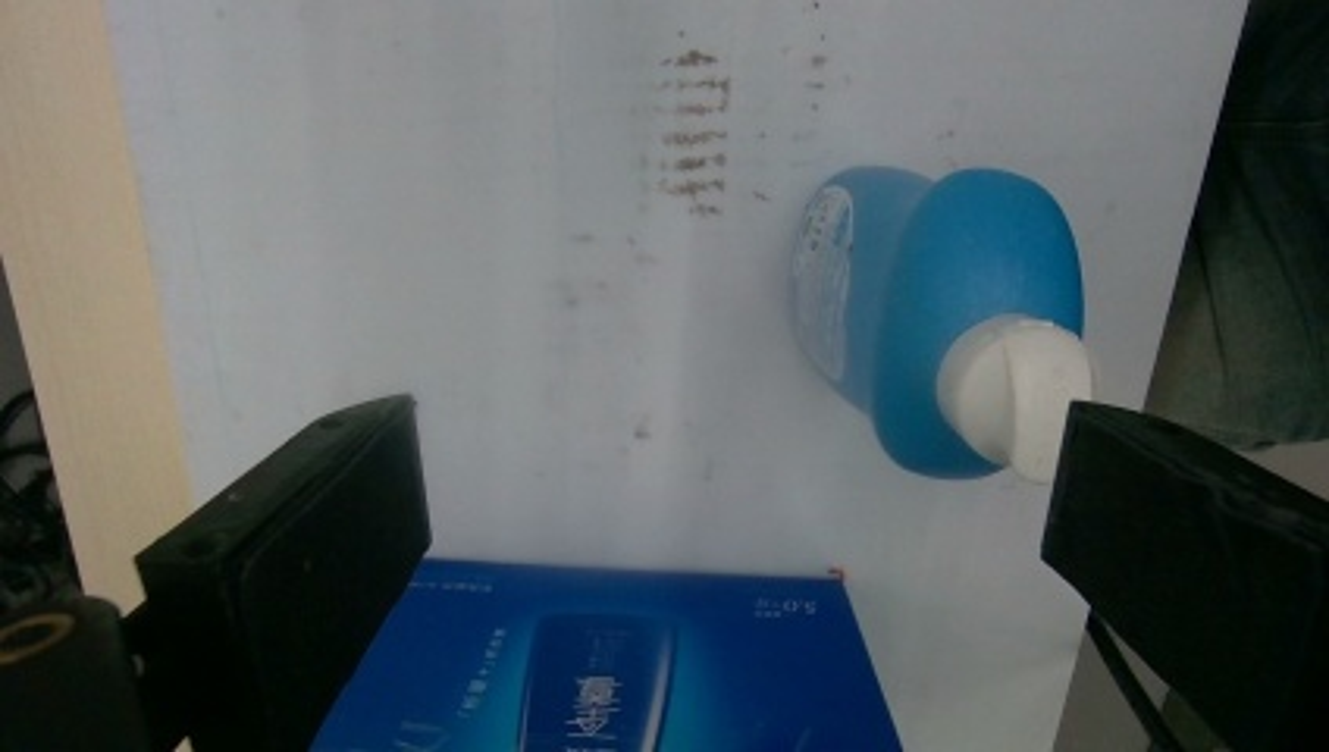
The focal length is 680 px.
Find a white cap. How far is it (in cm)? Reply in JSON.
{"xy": [1013, 377], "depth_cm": 14.4}
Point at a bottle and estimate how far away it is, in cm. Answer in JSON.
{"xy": [935, 271], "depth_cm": 16.8}
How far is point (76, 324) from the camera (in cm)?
35.2
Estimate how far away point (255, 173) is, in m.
0.321
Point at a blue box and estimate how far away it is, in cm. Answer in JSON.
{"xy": [537, 659], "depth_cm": 30.4}
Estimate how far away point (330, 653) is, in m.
0.073
